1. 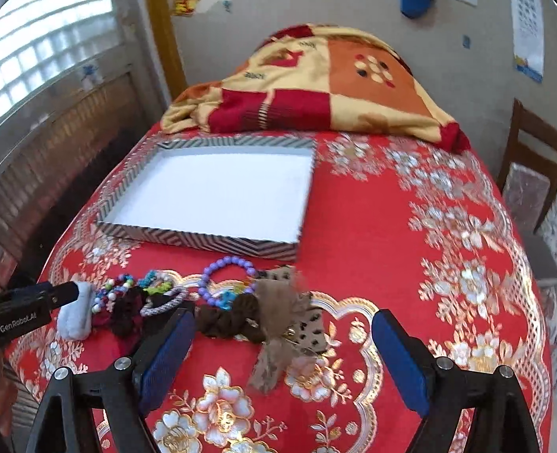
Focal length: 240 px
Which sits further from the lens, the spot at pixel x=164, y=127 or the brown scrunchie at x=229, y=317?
The spot at pixel x=164, y=127 is the more distant one.
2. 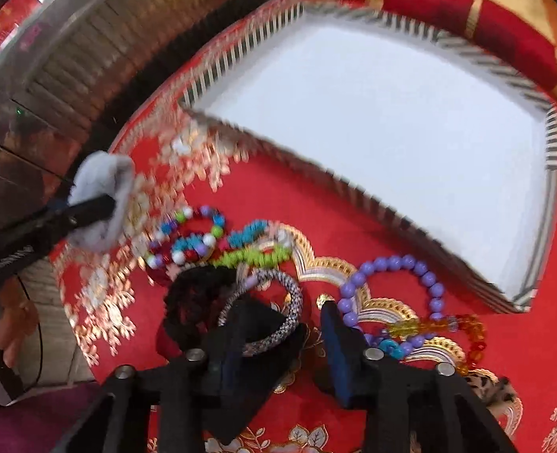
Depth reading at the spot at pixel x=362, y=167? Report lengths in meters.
Around 0.170 meters.
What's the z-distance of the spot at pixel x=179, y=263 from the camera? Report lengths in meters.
Maybe 0.163 meters.
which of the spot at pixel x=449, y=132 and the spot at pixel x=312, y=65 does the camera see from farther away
That's the spot at pixel x=312, y=65.
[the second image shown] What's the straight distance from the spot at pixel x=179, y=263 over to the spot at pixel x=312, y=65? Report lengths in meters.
approx 0.235 meters
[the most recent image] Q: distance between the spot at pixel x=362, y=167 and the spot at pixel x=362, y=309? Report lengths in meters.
Just about 0.100 meters.
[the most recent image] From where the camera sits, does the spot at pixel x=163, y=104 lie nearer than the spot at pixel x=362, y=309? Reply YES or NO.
NO.
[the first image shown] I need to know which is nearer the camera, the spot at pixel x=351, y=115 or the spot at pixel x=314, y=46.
It's the spot at pixel x=351, y=115.
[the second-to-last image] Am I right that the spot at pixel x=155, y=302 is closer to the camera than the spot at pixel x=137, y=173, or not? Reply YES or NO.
YES.
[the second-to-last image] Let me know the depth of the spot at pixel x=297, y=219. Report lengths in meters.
Roughly 0.323 meters.
